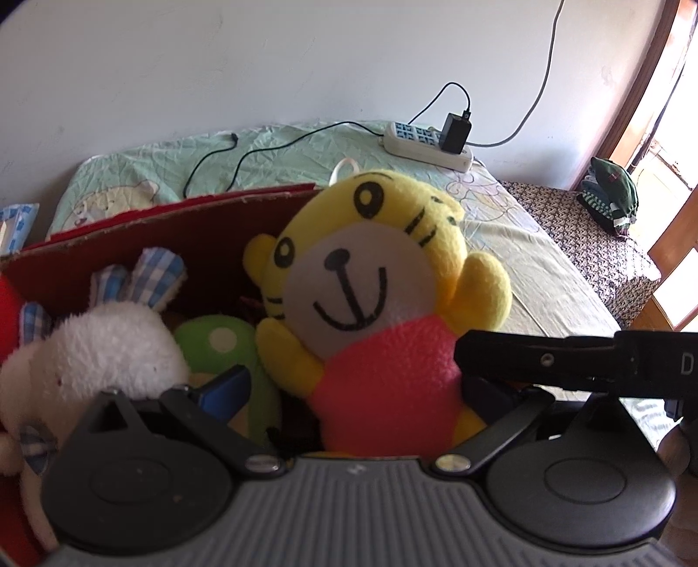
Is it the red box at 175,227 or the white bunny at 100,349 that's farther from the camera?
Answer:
red box
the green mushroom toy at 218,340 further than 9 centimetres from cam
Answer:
Yes
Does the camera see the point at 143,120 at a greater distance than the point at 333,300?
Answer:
Yes
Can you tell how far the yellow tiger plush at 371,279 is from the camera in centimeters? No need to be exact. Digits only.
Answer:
15
